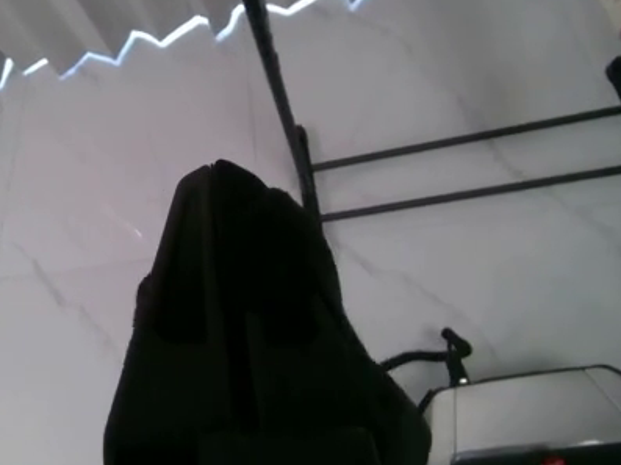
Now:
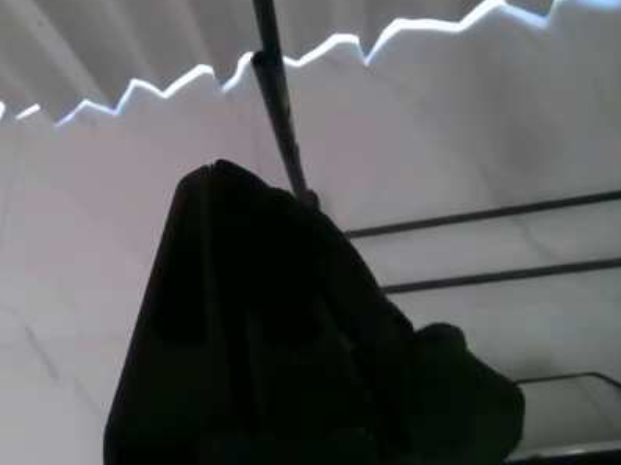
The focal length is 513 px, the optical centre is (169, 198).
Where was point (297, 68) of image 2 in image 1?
[287, 16]
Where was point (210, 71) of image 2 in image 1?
[205, 21]
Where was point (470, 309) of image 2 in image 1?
[446, 228]
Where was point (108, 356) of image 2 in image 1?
[112, 283]
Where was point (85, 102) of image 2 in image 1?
[88, 54]
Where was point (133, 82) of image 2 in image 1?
[133, 33]
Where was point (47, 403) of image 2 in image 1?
[55, 327]
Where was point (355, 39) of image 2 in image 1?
out of view
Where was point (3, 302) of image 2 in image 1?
[13, 241]
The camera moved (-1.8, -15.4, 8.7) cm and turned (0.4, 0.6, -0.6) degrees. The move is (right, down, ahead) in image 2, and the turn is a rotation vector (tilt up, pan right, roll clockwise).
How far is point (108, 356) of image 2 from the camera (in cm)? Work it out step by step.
Match in image 1: (112, 283)
Lens distortion: small
With the camera's turn undone = (112, 283) rotated by (-0.4, -0.6, 0.6) degrees = (106, 286)
Disparity in y = 286 - 356 = -70 px
Pixels from centre = 286 - 198 = 88 px
Depth = (focal length * move down - pixels from centre * move ahead) / disparity = (513 * (-15.4) - 88 * 8.7) / (-70) = (-7900.2 - 765.6) / (-70) = -8665.8 / (-70) = 123.8 cm
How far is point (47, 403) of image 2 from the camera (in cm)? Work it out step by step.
Match in image 1: (55, 327)
Lens distortion: small
With the camera's turn undone = (55, 327) rotated by (-0.4, -0.6, 0.6) degrees = (48, 330)
Disparity in y = 330 - 403 = -73 px
Pixels from centre = 330 - 198 = 132 px
Depth = (focal length * move down - pixels from centre * move ahead) / disparity = (513 * (-15.4) - 132 * 8.7) / (-73) = (-7900.2 - 1148.4) / (-73) = -9048.6 / (-73) = 124.0 cm
